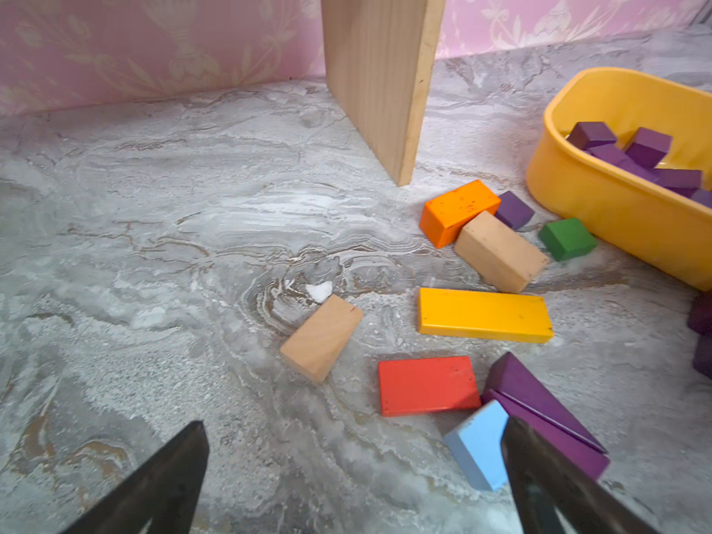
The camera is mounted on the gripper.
[request] If the image is split into two equal columns numbered 0 and 1 from the left, which holds the green block at 565,236, column 0 or column 1?
[reply] column 1
[request] If the image were mistakenly rotated 180 degrees, which side of centre would the storage bin at 704,247 land on, right or left?
[reply] left
[request] Pushing it away from the image centre, which direction does the storage bin at 704,247 go: right or left?
[reply] right
[request] If the items were listed from top to bottom as they appear in the image, would the purple cube at 648,147 come after the green block at 565,236?
[reply] no
[request] Want the green block at 565,236 farther from the image centre? Push it from which side, left or right?
[reply] left
